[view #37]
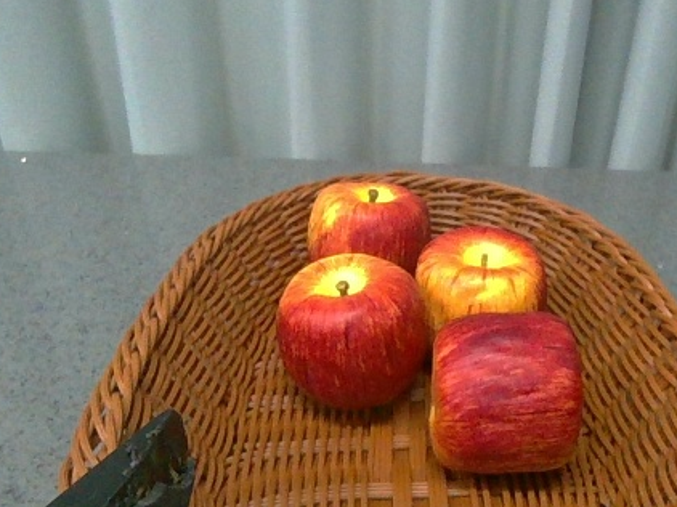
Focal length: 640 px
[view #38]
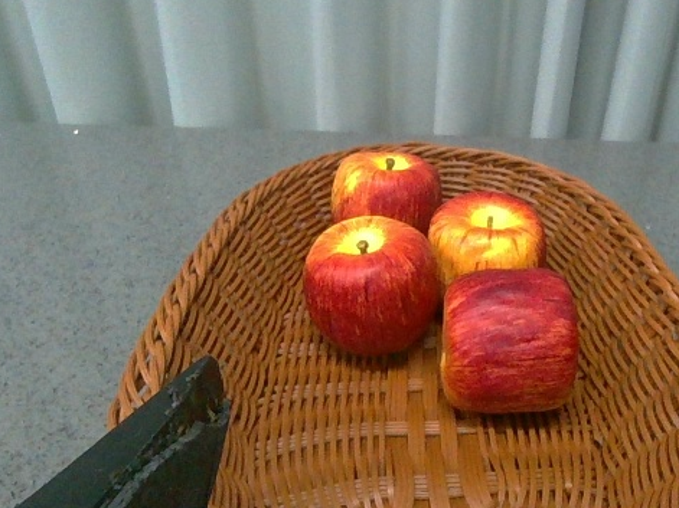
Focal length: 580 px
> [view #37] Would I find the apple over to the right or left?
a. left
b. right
b. right
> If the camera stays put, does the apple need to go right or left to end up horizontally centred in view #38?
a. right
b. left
b. left
